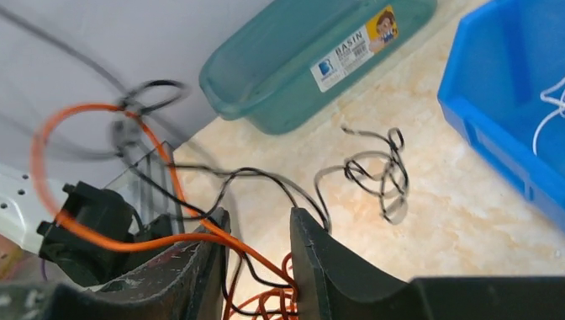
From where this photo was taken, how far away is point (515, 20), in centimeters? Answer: 28.3 cm
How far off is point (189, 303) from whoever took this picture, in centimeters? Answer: 7.3 cm
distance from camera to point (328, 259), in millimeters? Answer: 90 mm
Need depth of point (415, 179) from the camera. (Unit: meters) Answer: 0.349 m
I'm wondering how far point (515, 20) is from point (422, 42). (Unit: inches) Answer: 7.8 in
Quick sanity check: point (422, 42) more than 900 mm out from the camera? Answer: no
